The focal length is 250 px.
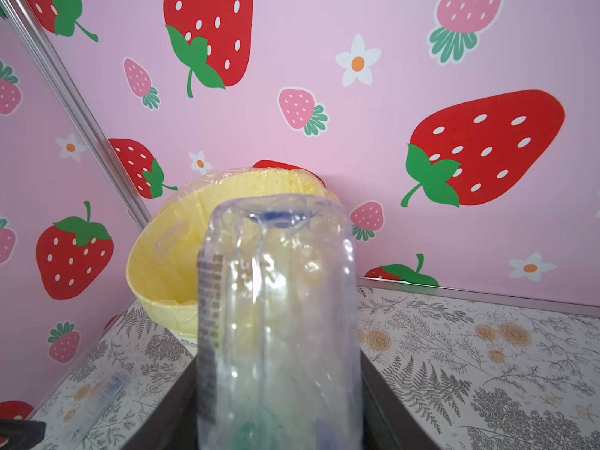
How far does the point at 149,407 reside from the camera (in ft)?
1.495

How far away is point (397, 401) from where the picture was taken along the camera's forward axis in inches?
2.82

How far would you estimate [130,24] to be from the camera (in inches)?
17.25

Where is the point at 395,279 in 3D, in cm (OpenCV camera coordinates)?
(21.4, 11.6, 59.4)

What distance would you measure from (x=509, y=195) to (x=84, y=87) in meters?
0.878

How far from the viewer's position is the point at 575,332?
0.442 metres

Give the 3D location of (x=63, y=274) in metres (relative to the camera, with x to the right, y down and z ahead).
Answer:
(-0.569, 0.112, 0.565)

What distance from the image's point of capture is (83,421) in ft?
1.453

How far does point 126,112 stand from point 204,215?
355mm

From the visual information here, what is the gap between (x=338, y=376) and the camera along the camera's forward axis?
2.93 inches

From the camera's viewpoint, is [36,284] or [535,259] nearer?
[535,259]

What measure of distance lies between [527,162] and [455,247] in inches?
6.75

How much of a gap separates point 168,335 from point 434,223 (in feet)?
2.007

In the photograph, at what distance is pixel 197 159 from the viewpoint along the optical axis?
0.575m

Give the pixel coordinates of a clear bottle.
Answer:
(276,311)

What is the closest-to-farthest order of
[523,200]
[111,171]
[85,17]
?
[523,200] < [85,17] < [111,171]

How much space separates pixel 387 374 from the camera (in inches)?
17.17

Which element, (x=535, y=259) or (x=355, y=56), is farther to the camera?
(x=535, y=259)
